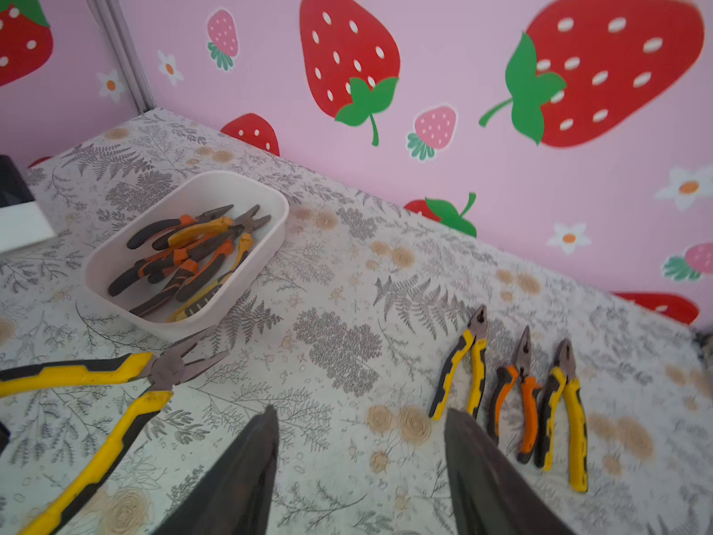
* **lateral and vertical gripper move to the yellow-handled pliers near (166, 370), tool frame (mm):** left 130 and down 62
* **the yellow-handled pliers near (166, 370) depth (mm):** 201
